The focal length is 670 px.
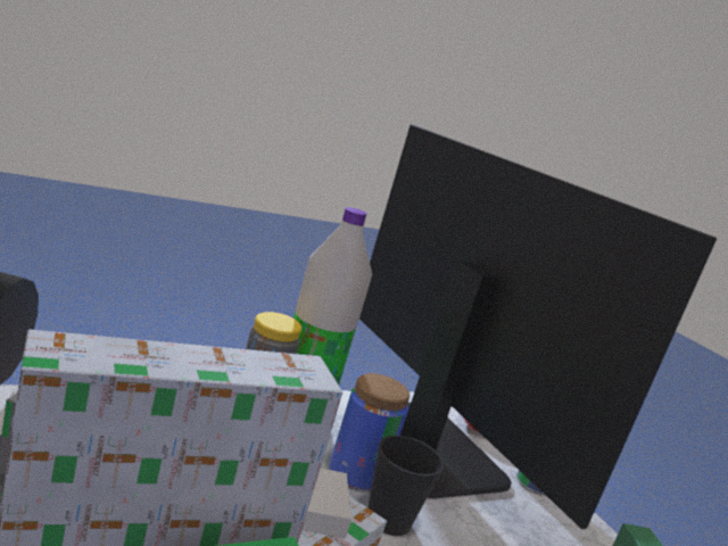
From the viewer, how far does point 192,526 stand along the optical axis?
1.477 feet

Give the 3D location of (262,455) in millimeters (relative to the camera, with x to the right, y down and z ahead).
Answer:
(-68, 122, 449)

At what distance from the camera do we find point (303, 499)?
1.561ft

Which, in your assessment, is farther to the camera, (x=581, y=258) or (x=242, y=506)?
(x=581, y=258)

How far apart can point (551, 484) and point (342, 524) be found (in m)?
0.279

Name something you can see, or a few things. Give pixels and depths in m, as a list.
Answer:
- monitor [524, 316]: 0.840 m
- jar [367, 425]: 0.810 m
- cup [400, 486]: 0.746 m

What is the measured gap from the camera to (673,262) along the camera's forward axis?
67.9 centimetres

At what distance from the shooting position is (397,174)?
1.106 metres

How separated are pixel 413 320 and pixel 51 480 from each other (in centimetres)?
68.8

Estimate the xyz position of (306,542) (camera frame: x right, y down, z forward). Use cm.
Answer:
(-5.3, 24.7, 61.7)

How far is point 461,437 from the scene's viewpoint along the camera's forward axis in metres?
1.027

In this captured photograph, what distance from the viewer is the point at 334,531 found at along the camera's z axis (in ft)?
2.076

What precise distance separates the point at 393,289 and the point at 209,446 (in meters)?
0.677

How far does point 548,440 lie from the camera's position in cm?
79.1

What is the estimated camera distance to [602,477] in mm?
726

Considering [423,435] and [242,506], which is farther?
[423,435]

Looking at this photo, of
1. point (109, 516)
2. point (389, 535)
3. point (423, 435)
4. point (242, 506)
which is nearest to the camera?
point (109, 516)

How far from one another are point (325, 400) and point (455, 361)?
18.93 inches
